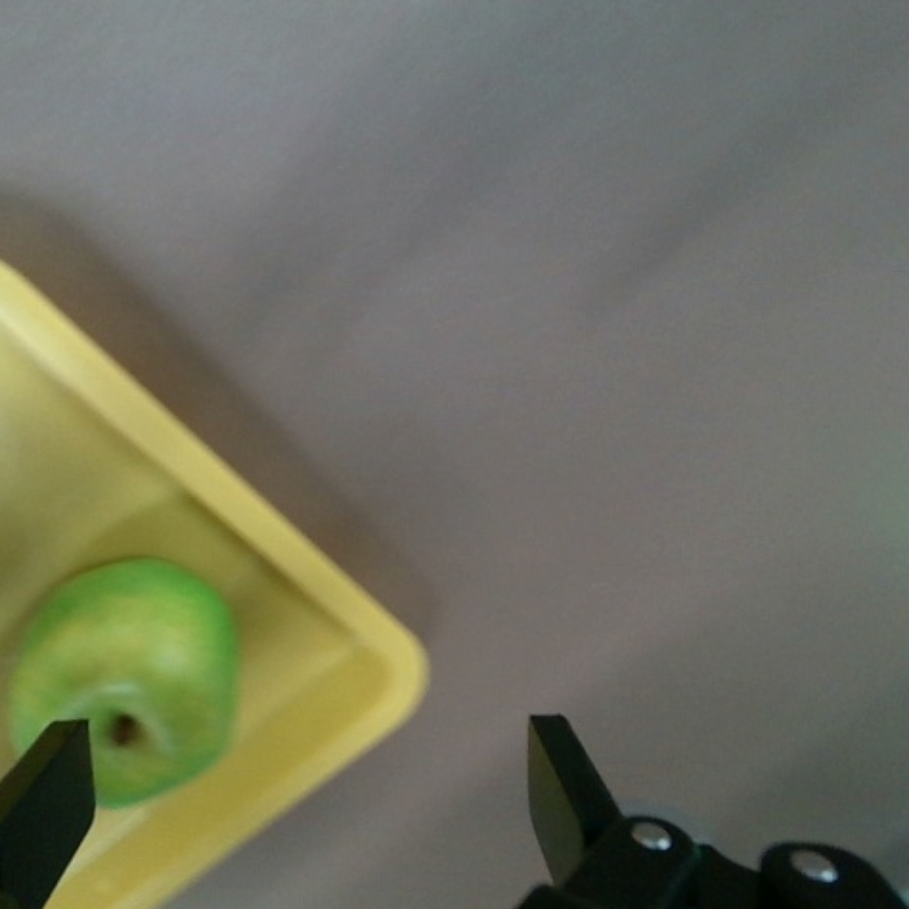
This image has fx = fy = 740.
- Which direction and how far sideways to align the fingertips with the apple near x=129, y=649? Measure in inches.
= 2.5 to the left
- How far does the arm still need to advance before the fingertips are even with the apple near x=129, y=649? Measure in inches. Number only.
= 3.0
